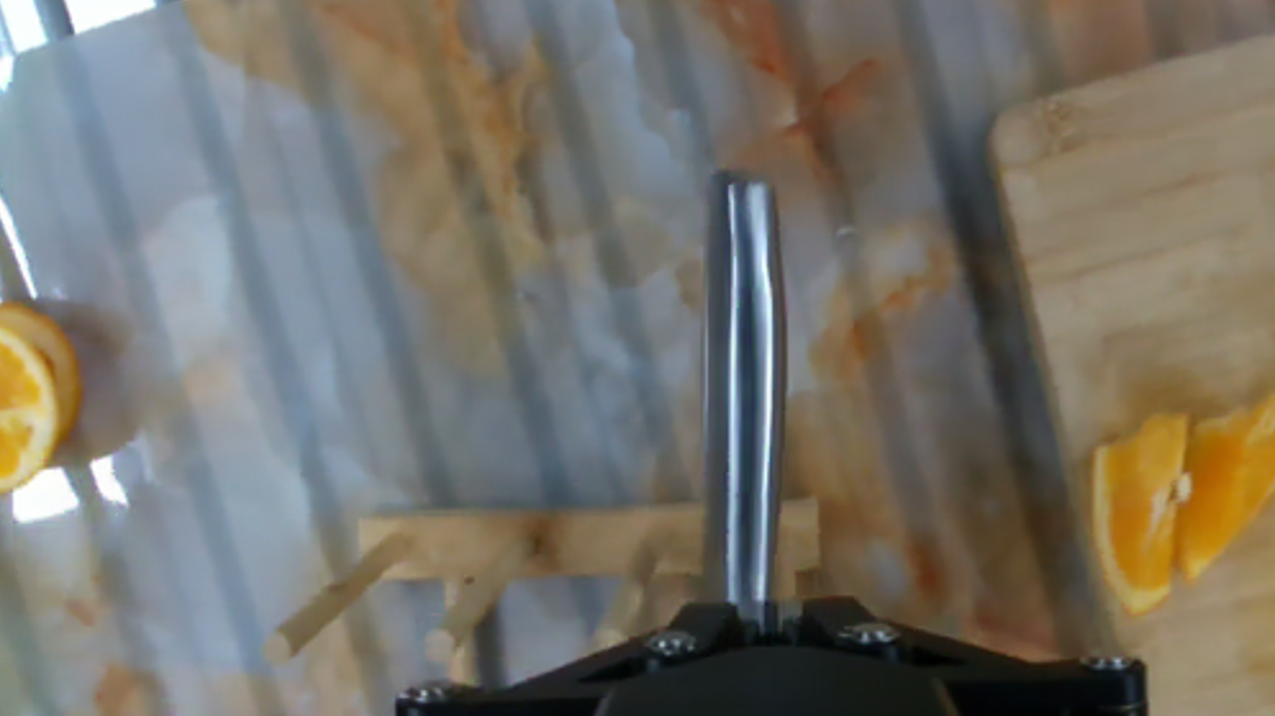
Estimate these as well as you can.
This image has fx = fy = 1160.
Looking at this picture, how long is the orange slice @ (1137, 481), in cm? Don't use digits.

Six centimetres

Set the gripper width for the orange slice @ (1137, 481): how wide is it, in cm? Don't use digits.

Three centimetres

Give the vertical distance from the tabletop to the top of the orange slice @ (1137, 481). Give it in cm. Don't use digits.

Five centimetres

